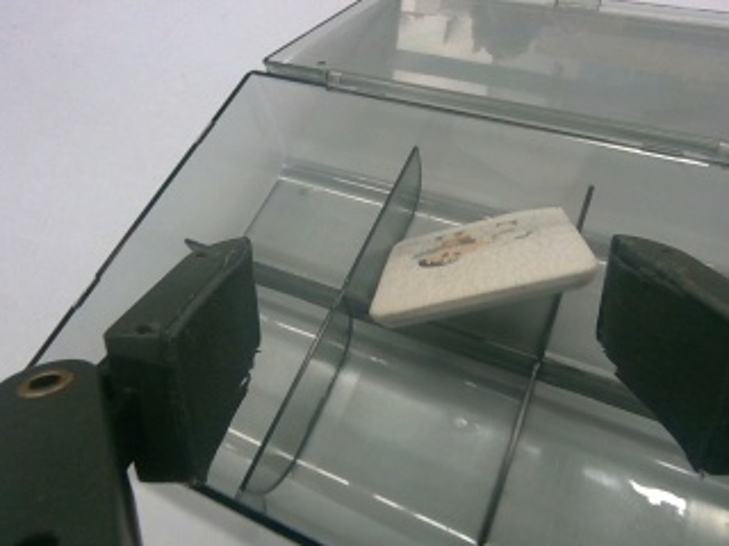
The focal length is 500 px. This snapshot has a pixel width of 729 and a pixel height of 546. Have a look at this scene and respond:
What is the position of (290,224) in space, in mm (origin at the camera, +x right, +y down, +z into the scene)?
(-28, -19, 193)

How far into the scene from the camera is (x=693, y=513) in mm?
123

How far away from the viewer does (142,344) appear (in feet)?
0.221

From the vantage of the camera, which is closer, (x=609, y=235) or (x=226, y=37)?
(x=609, y=235)

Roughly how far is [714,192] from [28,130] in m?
0.297

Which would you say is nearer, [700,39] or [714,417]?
[714,417]

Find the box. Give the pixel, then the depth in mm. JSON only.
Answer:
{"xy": [194, 194], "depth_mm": 165}

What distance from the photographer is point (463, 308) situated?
121 mm

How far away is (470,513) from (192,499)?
0.082m

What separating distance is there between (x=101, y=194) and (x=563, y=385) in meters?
0.204

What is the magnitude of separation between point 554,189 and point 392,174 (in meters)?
0.061

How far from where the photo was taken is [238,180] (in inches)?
7.17

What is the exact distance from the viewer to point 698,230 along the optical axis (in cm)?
14.5

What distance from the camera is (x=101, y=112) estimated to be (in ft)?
0.830

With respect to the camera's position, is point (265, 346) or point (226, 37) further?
point (226, 37)

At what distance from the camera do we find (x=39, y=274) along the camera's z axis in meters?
0.208

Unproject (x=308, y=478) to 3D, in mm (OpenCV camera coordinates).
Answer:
(-16, 61, 147)

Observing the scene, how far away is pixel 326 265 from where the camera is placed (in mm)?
181
